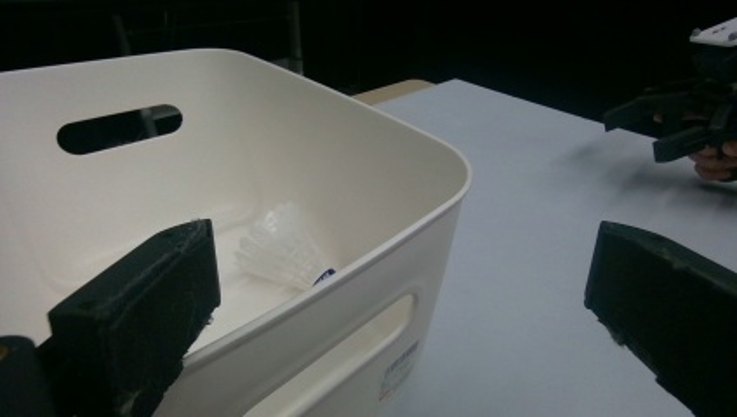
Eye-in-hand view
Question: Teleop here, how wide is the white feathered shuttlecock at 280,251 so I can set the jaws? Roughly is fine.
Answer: 6 centimetres

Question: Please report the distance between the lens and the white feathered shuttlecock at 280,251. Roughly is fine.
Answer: 27 centimetres

